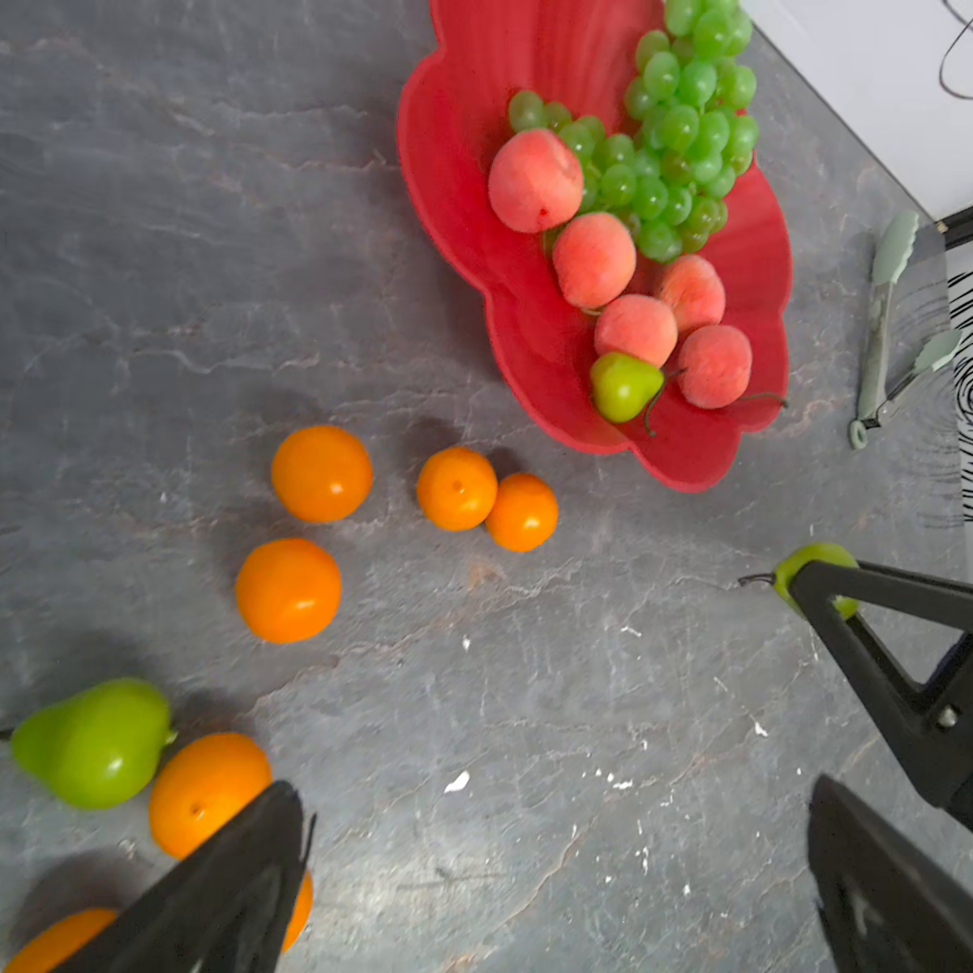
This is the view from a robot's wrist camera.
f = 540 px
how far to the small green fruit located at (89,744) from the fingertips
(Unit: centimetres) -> Around 13.2 centimeters.
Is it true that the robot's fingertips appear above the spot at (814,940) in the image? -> Yes.
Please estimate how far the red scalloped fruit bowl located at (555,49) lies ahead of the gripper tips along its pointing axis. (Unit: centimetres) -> Around 28.1 centimeters.
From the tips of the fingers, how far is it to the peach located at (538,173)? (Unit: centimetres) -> Around 23.3 centimeters.
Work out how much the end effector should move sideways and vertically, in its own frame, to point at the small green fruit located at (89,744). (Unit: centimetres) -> Left: 12.3 centimeters, down: 3.2 centimeters.
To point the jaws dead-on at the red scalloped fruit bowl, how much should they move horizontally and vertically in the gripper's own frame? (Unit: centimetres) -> Left: 0.1 centimeters, up: 15.2 centimeters.
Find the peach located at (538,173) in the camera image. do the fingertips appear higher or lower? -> Lower.
